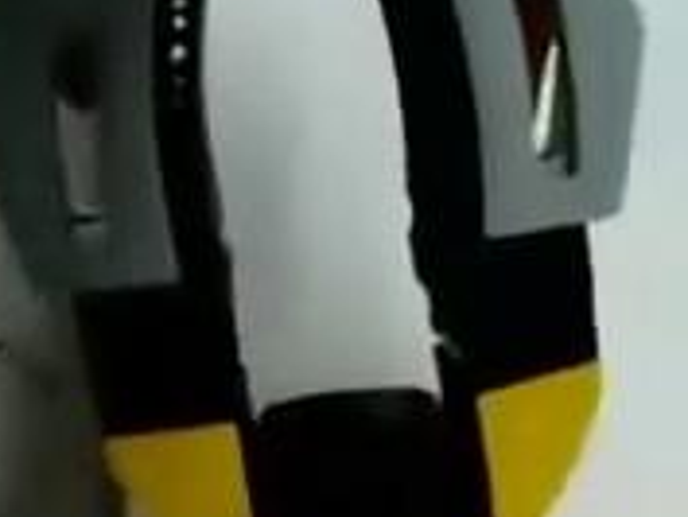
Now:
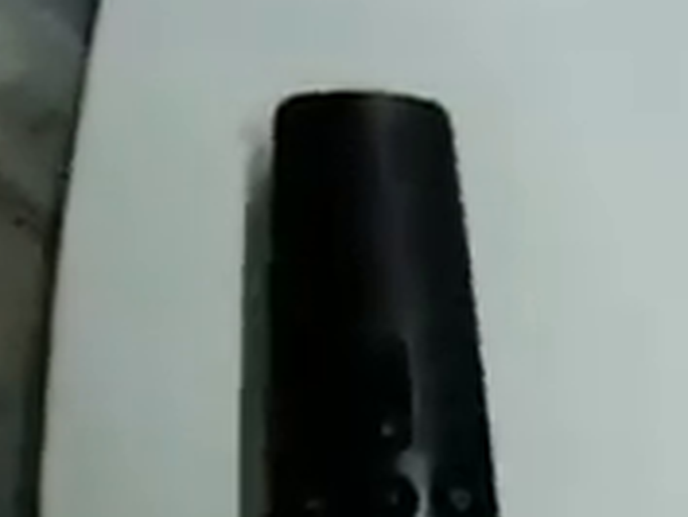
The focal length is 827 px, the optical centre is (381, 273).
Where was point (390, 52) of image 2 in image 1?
hidden
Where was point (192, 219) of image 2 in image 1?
hidden
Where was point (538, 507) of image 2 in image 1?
out of view
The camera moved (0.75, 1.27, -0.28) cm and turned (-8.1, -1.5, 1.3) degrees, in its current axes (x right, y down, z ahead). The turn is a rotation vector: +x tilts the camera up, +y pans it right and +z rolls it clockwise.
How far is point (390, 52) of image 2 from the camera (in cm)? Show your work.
In image 1: hidden, so can't triangulate
Depth ≈ 19.3 cm
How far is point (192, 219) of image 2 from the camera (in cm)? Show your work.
In image 1: hidden, so can't triangulate
Depth ≈ 16.9 cm
